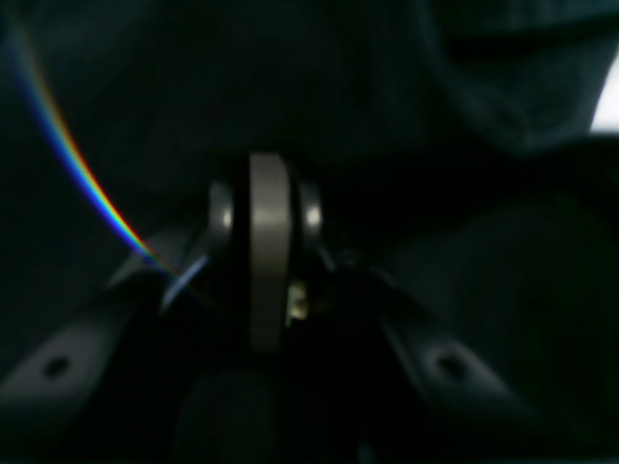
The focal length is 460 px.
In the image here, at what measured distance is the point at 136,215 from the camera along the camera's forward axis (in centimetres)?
11.2

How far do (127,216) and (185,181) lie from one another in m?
0.017

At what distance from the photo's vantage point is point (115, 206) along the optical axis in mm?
111

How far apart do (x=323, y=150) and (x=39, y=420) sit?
0.089 meters

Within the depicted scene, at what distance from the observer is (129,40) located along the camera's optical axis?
0.353 ft

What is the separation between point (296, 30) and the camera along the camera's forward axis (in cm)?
11.7

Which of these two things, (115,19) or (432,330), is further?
(115,19)

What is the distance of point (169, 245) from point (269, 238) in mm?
20

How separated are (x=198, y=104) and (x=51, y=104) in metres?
0.036

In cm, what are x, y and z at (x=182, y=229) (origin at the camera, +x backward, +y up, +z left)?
(-9.2, 0.1, 2.6)

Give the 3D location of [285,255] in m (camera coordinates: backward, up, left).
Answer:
(-0.094, -0.005, 0.005)

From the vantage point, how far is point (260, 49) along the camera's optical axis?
0.115 metres

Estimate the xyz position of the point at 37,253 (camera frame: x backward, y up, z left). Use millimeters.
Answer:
(-107, -5, 67)

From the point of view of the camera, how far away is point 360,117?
0.121 meters

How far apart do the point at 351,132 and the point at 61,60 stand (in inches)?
2.92

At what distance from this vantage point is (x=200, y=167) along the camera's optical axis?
0.114 meters

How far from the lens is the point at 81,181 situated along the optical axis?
0.109 metres

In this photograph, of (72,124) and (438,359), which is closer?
(438,359)

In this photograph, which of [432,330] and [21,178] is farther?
[21,178]

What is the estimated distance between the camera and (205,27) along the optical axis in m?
0.112
